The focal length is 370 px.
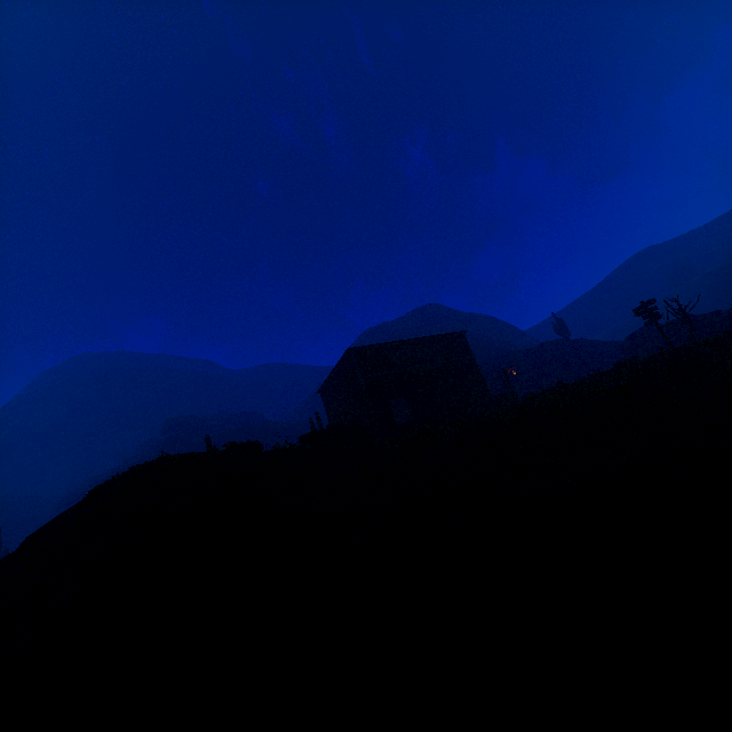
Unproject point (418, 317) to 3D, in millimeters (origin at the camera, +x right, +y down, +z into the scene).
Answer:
(10886, -10168, 76562)

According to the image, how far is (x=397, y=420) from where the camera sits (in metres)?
32.8

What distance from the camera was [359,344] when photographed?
260ft

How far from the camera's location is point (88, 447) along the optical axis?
76062 mm

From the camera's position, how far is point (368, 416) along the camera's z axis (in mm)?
23688

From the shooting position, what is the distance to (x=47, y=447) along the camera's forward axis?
76.9 m

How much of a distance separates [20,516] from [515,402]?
7180cm

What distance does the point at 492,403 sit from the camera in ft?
89.2

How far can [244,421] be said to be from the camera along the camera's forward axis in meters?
66.0

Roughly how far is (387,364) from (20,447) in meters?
91.5

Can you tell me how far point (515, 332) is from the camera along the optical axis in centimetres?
6881

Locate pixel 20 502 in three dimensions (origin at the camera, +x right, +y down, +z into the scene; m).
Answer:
(-53.23, 21.03, 56.31)

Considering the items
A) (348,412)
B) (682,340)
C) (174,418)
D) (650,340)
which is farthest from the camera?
(174,418)

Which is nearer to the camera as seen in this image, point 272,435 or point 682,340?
point 682,340

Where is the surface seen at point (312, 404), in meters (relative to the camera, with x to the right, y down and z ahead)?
(-10.82, 7.79, 74.44)

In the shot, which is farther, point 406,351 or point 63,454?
point 63,454

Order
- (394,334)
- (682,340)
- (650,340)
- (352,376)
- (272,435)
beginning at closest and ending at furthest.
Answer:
(352,376)
(682,340)
(650,340)
(272,435)
(394,334)

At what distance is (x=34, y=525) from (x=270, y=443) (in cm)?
3710

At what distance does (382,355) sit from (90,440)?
80821mm

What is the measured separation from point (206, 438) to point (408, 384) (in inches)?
549

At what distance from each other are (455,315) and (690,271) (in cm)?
4158

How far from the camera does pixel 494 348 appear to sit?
54.8 metres

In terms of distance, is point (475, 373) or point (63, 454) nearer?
point (475, 373)
